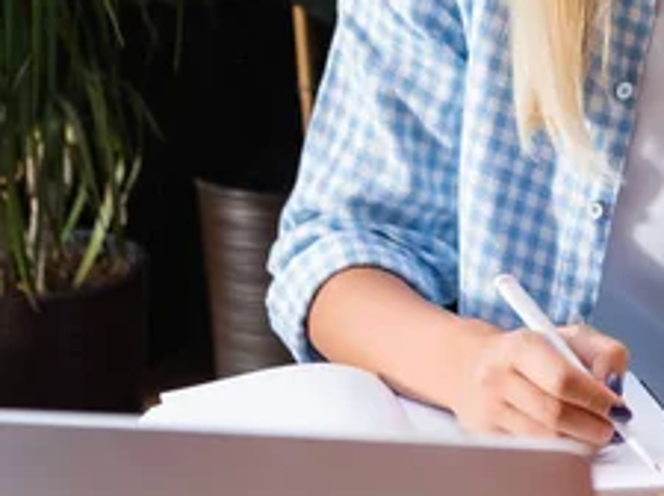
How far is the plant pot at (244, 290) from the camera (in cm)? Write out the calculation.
Edge pixels: (238, 187), (244, 374)
Physical size ≈ 21.8 cm
Apparent size = √((244 − 238)² + (374 − 187)²) = 187 px
Focal length ≈ 2440 px
Distance from the camera = focal length × physical size ÷ apparent size = 2440 × 21.8 ÷ 187 = 284.4 cm
